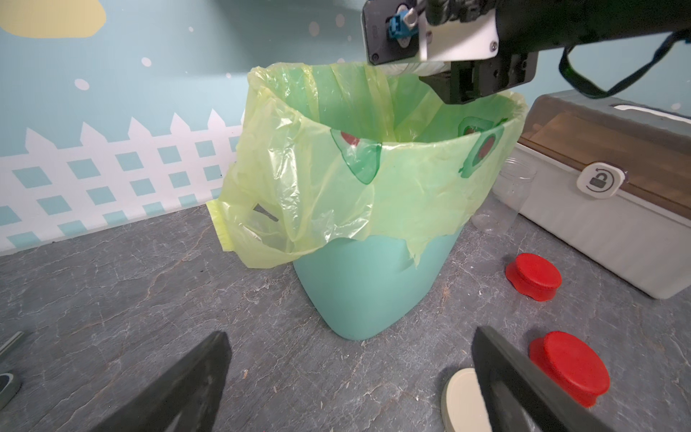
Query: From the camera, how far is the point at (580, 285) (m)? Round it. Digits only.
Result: 0.40
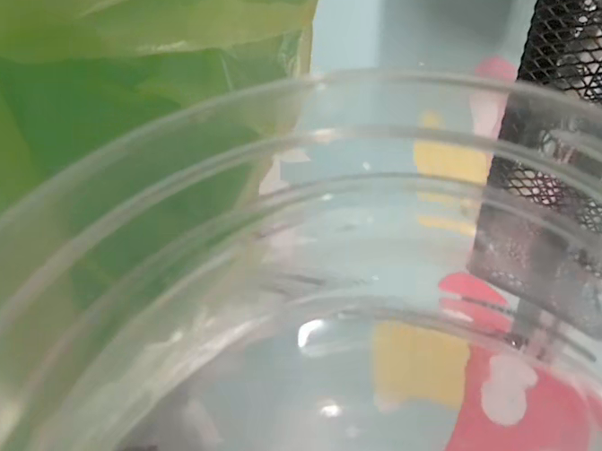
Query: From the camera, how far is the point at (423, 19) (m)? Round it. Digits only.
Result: 0.45
